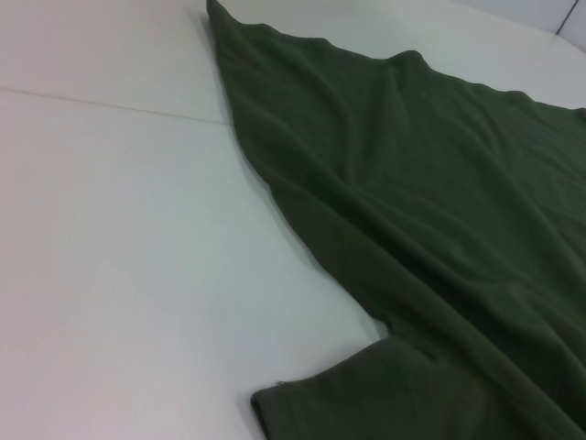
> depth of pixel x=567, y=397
283 millimetres.
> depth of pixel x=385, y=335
281 millimetres.
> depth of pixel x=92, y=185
297 millimetres.
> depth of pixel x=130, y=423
200 millimetres.
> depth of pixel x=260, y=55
511 millimetres.
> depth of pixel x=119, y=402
205 millimetres.
